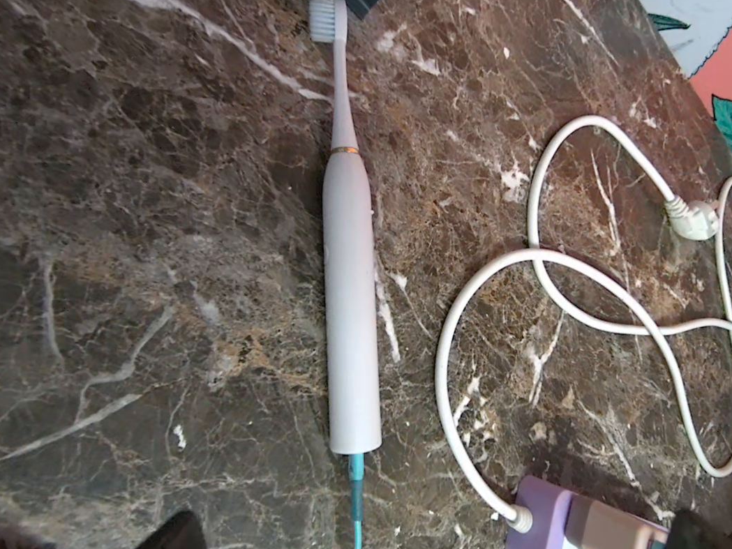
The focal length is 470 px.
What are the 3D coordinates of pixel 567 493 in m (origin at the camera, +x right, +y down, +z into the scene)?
(0.123, 0.124, 0.271)

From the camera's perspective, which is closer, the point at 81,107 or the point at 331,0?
the point at 81,107

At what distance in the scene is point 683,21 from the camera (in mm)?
431

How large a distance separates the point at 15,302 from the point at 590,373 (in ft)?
1.098

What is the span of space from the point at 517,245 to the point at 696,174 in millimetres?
274

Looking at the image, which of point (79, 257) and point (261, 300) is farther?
point (261, 300)

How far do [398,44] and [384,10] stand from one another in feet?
0.061

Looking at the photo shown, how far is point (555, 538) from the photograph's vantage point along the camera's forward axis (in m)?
0.265

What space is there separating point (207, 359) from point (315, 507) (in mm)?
85

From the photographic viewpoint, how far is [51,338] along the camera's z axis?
0.193 meters

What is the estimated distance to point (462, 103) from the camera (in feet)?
0.960

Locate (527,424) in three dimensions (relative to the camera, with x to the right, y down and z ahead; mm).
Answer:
(109, 94, 302)

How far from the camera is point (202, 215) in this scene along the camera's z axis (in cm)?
21.9

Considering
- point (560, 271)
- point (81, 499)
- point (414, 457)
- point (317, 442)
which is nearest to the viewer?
point (81, 499)

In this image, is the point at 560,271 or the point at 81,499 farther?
the point at 560,271

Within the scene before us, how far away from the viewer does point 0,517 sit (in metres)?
0.184

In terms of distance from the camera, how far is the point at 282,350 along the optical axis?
23.1 centimetres

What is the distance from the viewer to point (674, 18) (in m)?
0.433

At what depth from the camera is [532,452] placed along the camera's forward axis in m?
0.303

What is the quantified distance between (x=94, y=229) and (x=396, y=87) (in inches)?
6.47

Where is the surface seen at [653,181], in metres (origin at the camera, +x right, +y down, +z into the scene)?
(0.253, -0.077, 0.380)

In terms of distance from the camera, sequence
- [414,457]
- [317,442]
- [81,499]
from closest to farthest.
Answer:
[81,499] → [317,442] → [414,457]

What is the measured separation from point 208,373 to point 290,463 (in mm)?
56
